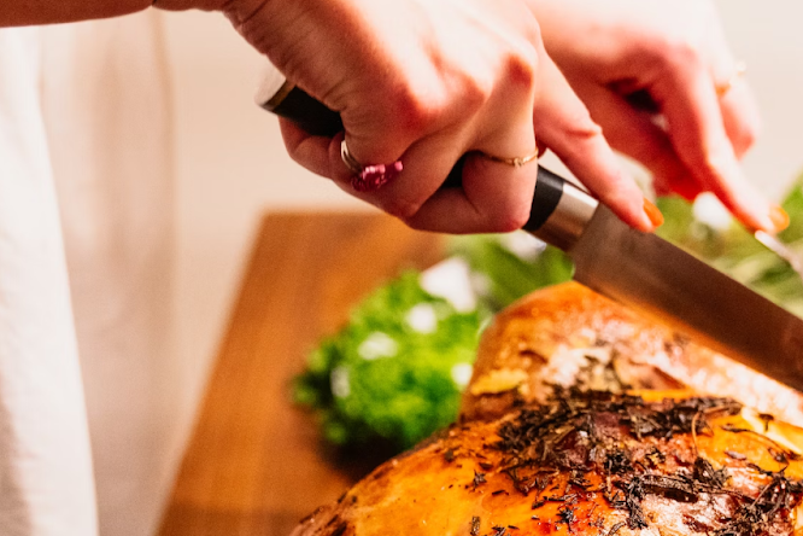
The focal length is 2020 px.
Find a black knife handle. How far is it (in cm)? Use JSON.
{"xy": [334, 124], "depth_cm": 75.8}
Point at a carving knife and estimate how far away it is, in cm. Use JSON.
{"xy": [668, 281], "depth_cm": 81.3}
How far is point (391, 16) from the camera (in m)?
0.66
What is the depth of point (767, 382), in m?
0.86
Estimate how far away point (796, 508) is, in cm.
74.5
